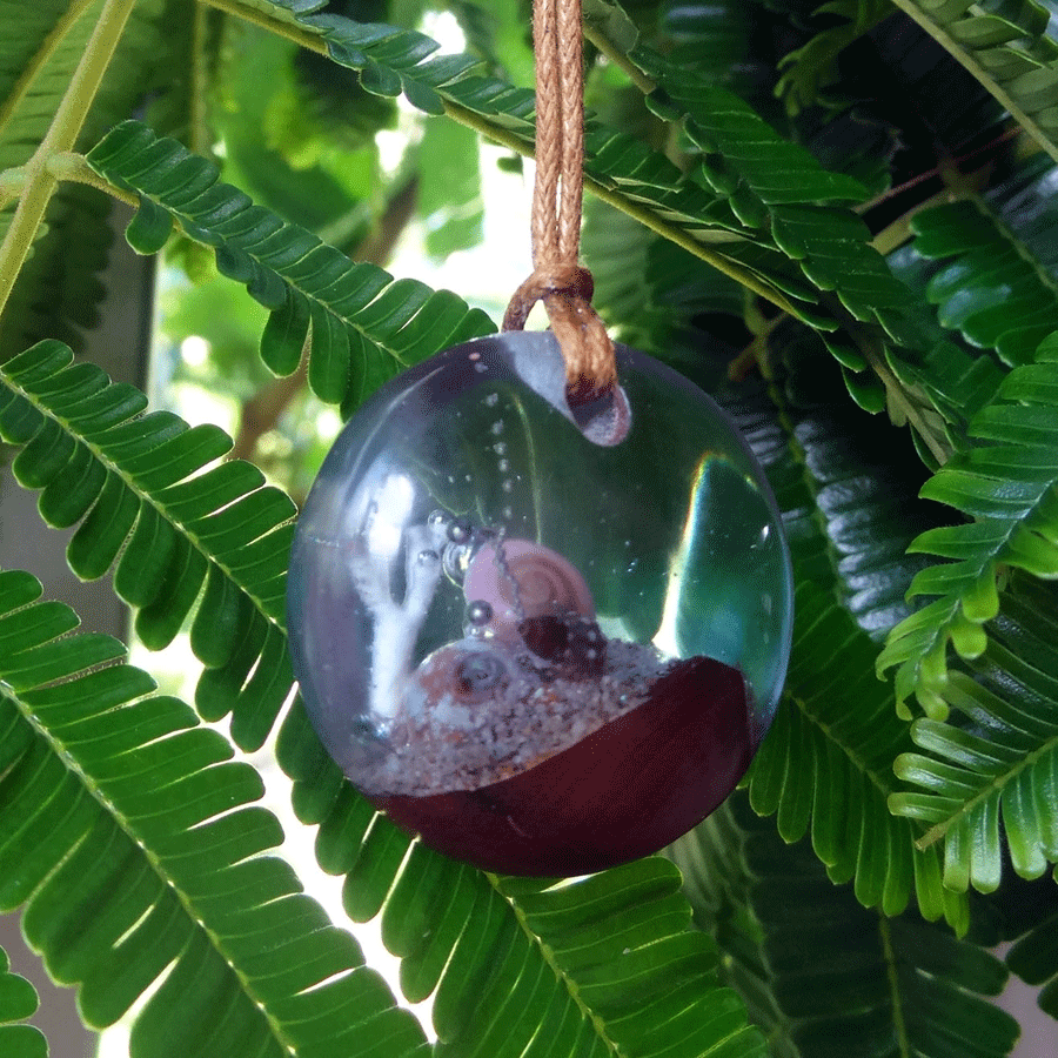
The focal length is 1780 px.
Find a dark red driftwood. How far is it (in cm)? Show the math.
Position in the image: (602, 784)
Endpoints: (443, 851), (750, 724)
Apparent size = √((750 - 443)² + (851 - 724)²) = 332 px
Actual size ≈ 2.6 cm
Depth = focal length × actual size / apparent size = 1780 × 2.6 / 332 = 13.9 cm
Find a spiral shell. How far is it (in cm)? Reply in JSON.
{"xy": [526, 582], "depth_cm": 13.2}
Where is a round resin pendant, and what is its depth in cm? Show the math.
Position in the image: (542, 609)
Endpoints: (481, 341), (598, 868)
Apparent size = √((598 - 481)² + (868 - 341)²) = 540 px
Actual size ≈ 4.1 cm
Depth = focal length × actual size / apparent size = 1780 × 4.1 / 540 = 13.5 cm
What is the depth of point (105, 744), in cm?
15.9
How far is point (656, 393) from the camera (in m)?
0.143
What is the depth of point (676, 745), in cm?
13.8
